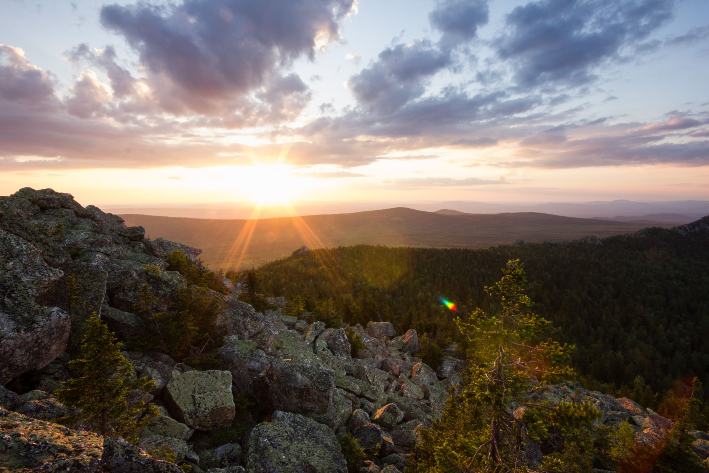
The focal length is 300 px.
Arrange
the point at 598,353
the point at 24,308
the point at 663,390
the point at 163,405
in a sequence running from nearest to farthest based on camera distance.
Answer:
the point at 24,308
the point at 163,405
the point at 663,390
the point at 598,353

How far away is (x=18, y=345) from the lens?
10.9 metres

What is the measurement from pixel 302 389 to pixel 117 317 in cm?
1115

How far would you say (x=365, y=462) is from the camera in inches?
600

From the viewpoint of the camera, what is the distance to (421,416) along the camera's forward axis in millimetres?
22969

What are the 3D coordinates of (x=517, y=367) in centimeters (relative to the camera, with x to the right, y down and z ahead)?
(669, 537, 1228)

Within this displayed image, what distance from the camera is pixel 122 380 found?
10.2 m

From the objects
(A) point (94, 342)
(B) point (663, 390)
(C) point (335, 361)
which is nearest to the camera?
(A) point (94, 342)

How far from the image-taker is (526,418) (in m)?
9.56

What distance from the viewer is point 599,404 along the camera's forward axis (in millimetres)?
31672

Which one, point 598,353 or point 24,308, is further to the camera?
point 598,353

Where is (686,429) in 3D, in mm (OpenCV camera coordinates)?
(24818, 14409, 22359)

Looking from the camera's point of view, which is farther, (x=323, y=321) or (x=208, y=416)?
(x=323, y=321)

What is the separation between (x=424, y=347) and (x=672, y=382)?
212ft

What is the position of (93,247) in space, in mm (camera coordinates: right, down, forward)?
(-17877, 740, 20516)

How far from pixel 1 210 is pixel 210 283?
15954 mm

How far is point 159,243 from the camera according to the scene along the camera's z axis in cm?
2838

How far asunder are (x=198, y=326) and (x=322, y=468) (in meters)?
11.6

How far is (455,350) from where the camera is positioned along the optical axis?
46062 mm

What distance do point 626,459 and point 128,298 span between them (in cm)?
3674

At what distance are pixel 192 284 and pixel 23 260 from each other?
8.35 meters

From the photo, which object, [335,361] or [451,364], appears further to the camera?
[451,364]

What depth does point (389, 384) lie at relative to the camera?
88.4 ft
